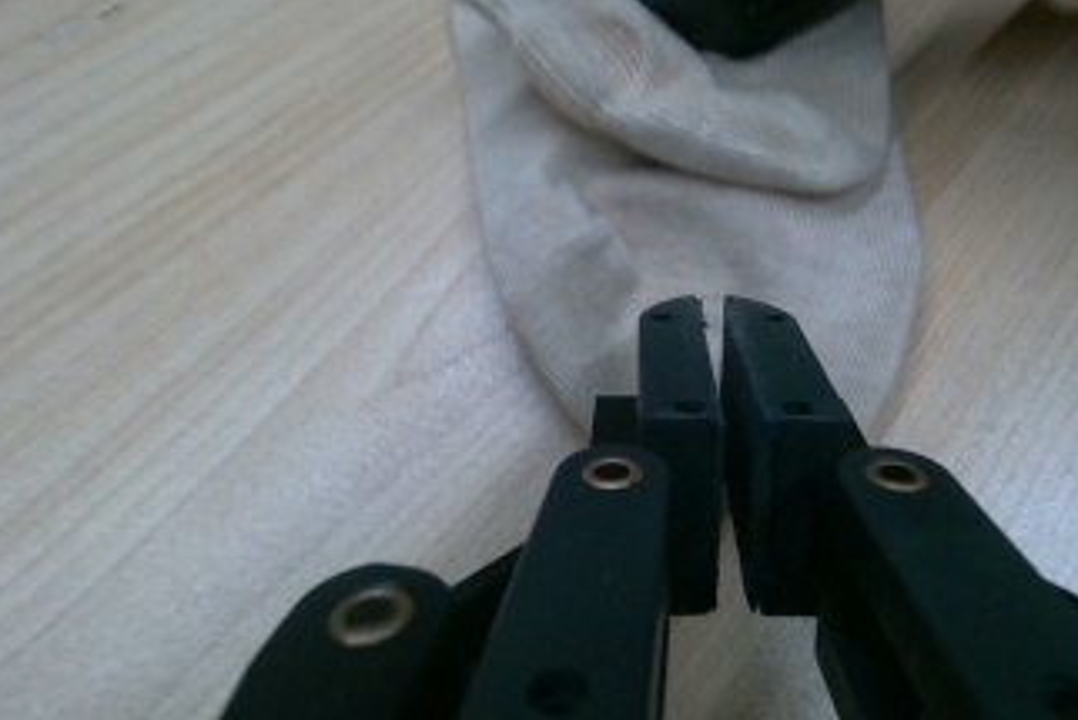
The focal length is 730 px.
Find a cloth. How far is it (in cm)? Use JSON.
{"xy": [684, 172], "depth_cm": 11.6}
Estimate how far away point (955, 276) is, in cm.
12.8
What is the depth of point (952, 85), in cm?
14.9
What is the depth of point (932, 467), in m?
0.070
